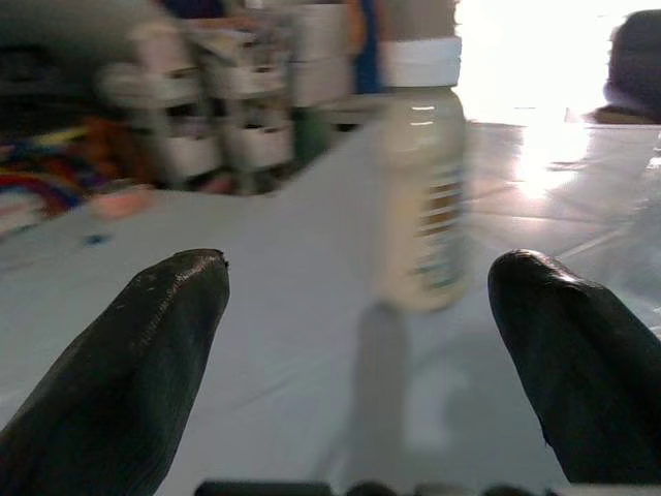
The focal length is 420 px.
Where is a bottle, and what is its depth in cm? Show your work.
Position in the image: (423, 278)
Edge pixels: (423, 39), (423, 310)
Size in the image = 310 − 39 = 271 px
Real size ≈ 14.3 cm
Depth = focal length × real size ÷ size in the image = 420 × 14.3 ÷ 271 = 22.2 cm
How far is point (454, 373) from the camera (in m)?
0.227
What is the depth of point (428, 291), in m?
0.242
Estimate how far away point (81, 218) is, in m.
1.019
